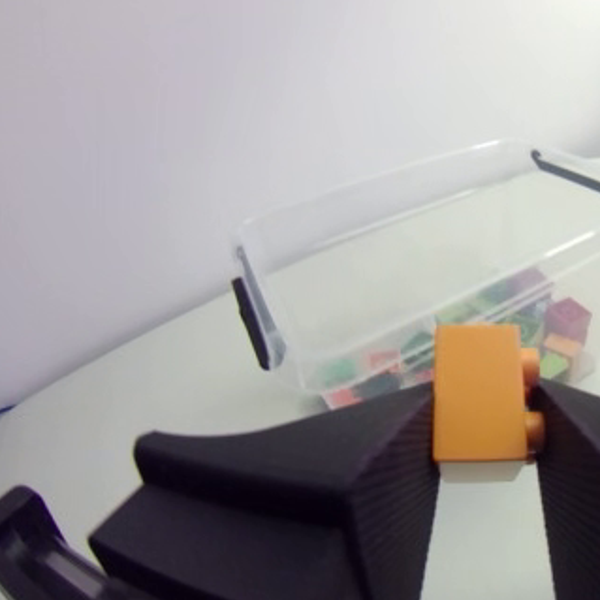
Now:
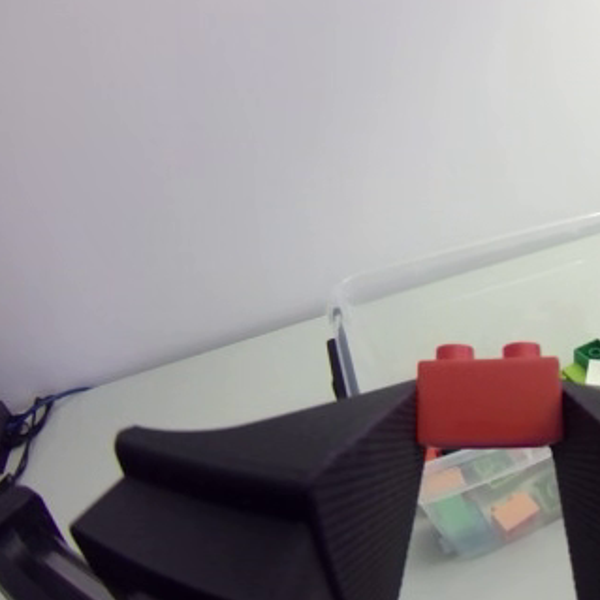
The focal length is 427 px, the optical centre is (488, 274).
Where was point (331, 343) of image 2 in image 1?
[241, 279]
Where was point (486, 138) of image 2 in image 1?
[372, 99]
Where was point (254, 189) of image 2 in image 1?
[155, 169]
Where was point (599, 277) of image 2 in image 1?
[490, 206]
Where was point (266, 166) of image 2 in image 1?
[165, 145]
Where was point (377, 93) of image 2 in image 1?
[267, 63]
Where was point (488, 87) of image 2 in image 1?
[372, 50]
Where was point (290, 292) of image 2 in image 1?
[197, 271]
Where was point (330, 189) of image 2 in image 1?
[227, 161]
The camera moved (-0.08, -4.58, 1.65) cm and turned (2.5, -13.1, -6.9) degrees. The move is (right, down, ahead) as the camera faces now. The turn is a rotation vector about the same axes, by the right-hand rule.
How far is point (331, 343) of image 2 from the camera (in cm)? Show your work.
Same point in image 1: (241, 279)
Lens distortion: too large to triangulate
Depth by eye ≈ 26.3 cm
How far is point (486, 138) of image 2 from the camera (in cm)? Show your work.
Same point in image 1: (372, 99)
Lens distortion: too large to triangulate
Depth by eye ≈ 57.6 cm
